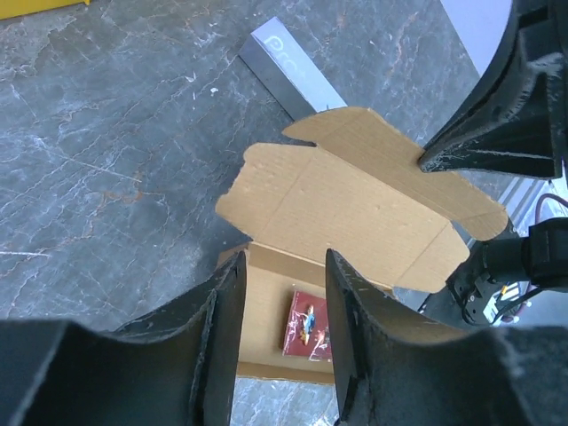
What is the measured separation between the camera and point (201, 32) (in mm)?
359

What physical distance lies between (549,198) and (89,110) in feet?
2.588

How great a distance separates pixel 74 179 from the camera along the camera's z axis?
0.908 feet

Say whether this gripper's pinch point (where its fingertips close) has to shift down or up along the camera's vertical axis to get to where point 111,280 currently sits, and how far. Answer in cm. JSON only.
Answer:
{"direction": "down", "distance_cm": 3.4}

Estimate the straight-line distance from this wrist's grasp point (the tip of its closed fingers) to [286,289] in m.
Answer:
0.209

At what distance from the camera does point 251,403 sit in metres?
0.316

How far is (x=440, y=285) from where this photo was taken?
359 mm

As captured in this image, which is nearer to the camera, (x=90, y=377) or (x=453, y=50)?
(x=90, y=377)

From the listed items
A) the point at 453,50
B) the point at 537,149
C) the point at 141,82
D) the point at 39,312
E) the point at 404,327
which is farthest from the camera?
the point at 453,50

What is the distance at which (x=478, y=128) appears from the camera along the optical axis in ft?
0.606

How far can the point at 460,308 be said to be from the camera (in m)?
0.483

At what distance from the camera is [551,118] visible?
157 millimetres

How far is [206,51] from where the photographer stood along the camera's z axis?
0.357m

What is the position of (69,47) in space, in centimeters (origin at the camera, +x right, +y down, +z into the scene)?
(-18.7, -14.1, 29.2)

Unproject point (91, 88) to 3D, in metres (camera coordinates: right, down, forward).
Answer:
(-0.170, -0.108, 0.296)

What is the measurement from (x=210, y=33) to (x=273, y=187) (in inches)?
8.72

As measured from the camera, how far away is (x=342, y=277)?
11.1 centimetres

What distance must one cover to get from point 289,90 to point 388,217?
17.4 centimetres

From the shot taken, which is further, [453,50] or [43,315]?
[453,50]

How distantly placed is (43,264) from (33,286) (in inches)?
0.64

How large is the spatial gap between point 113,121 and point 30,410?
0.315m

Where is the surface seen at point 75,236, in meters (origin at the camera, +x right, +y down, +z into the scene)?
(-0.168, 0.018, 0.271)

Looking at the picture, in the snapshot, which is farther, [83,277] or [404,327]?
[83,277]

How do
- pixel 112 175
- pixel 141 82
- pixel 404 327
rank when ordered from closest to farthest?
1. pixel 404 327
2. pixel 112 175
3. pixel 141 82

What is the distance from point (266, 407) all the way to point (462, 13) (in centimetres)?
70.5

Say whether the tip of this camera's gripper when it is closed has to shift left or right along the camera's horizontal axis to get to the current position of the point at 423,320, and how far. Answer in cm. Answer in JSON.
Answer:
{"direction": "right", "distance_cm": 3.2}

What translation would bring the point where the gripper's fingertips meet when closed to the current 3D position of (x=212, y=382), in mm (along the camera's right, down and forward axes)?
(-15, 19, -70)
